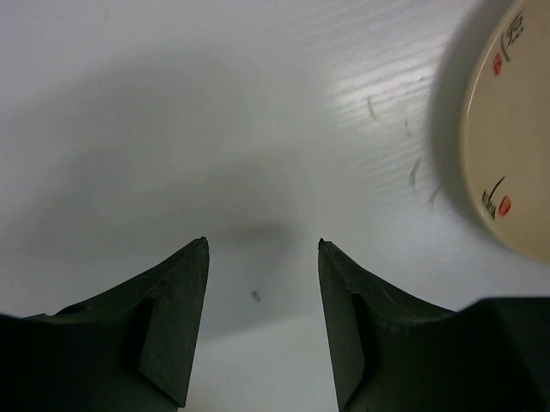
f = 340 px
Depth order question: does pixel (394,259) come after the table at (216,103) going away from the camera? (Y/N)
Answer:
Y
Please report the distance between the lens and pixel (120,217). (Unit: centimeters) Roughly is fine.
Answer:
about 17cm
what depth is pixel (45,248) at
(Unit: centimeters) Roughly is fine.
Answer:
about 18cm
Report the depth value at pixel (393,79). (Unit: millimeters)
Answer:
about 156mm
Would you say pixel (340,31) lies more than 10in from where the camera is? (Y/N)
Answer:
N
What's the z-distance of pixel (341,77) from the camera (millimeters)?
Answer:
about 155mm
